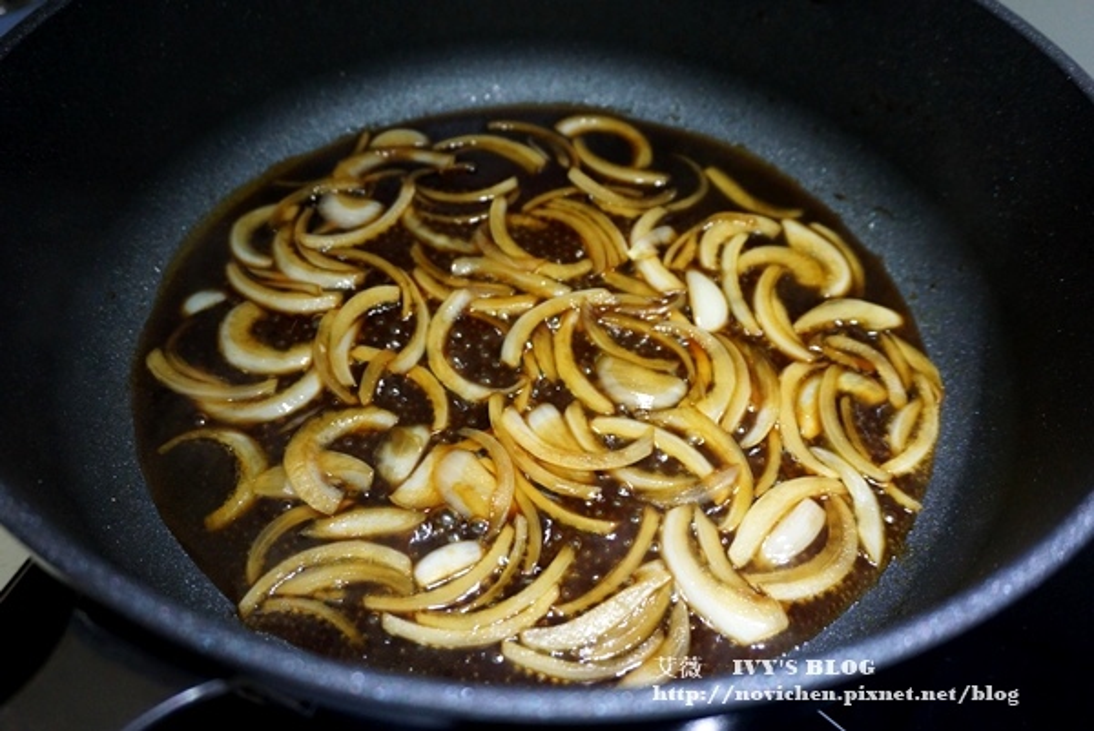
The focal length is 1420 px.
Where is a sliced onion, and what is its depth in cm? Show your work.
Location: (318, 560)
Edges: (239, 600), (403, 553)
Size in the image = sqrt((403 - 239)^2 + (600 - 553)^2) = 171 px
Real size ≈ 5.5 cm
Distance from the camera = focal length * real size / size in the image = 1420 * 5.5 / 171 = 45.7 cm
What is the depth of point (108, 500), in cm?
47.3
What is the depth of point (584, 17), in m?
0.608
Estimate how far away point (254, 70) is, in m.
0.575
